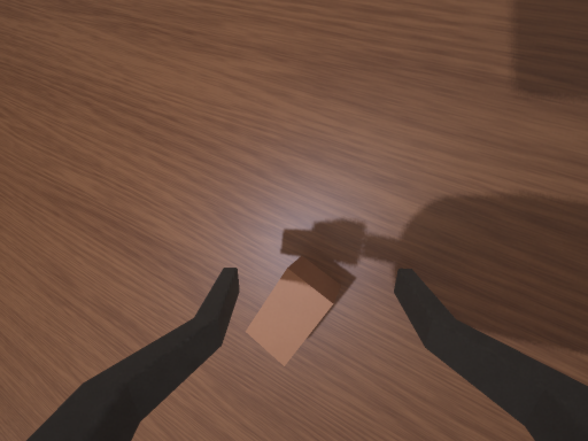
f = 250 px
Question: Tell me the distance from the viewpoint to the block near (293, 309). Answer in millimeters.
Answer: 122 millimeters.

Question: From the camera's point of view, is the point at (221, 234) or the point at (144, 281) farther away?
Answer: The point at (144, 281).

Question: Depth to the point at (114, 17), please. Answer in millimeters.
Answer: 163 millimeters.

Question: Which lies at the greater depth: the point at (125, 30) or the point at (304, 275)?
Answer: The point at (125, 30).

